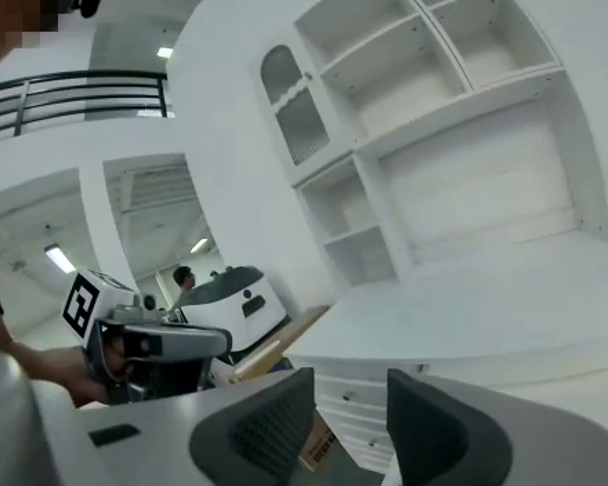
Operator: I'd like to know which is nearer the camera: pixel <423, 95> or pixel <480, 428>.
Robot: pixel <480, 428>
Operator: Guess how far pixel <187, 184> is from the lens. Measure in centimeters. Round it. Number only.
Robot: 276
Operator: Can you tell me which is farther away, pixel <207, 325> or pixel <456, 120>?
Robot: pixel <207, 325>
Operator: Is pixel <191, 217> nearer the camera than pixel <359, 149>, or is it the reverse?
Robot: pixel <359, 149>
